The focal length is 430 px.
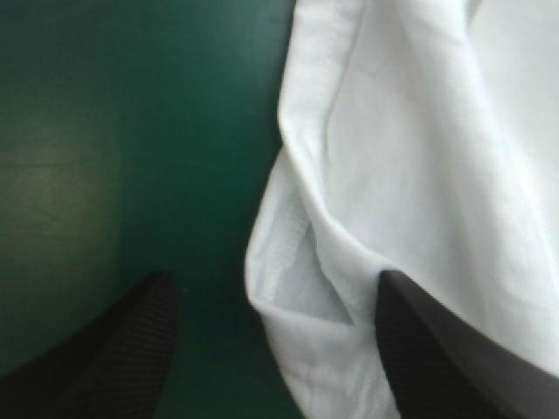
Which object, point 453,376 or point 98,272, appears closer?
point 453,376

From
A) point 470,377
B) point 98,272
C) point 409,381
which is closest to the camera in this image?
point 470,377

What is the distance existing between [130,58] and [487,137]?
10.1 cm

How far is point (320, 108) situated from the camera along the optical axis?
0.12 metres

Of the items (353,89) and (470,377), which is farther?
(353,89)

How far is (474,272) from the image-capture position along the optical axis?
130 millimetres

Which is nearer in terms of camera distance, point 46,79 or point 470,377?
point 470,377

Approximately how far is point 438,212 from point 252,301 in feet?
0.20

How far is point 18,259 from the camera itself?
129 millimetres

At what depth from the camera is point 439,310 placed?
0.09m

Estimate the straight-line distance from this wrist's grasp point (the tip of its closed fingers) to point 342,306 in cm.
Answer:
2.4

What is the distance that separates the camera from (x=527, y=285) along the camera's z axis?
4.92 inches

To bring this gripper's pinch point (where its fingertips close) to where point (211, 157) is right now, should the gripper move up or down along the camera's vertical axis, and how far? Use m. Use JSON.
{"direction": "up", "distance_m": 0.040}

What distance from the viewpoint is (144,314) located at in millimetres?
94

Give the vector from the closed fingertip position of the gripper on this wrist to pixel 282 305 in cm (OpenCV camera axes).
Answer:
(0.0, 0.5, 1.3)

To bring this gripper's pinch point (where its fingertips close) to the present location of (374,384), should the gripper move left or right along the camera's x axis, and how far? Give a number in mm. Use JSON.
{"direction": "right", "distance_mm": 29}

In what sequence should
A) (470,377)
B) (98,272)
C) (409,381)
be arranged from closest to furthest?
(470,377) < (409,381) < (98,272)

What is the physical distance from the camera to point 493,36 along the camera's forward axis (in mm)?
122

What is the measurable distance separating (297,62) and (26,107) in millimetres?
76

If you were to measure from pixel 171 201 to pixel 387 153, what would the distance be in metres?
0.07

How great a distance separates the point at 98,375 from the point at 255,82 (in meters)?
0.08

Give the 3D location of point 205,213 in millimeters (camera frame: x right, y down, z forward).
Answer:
(-21, 8, 129)

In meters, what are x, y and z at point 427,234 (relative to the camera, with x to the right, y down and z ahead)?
(0.046, 0.014, 0.132)

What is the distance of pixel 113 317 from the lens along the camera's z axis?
0.09 meters

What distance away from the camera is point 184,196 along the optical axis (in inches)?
5.02

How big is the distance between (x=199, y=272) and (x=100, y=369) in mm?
60

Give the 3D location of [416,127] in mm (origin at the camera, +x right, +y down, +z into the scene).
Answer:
(41, -17, 125)
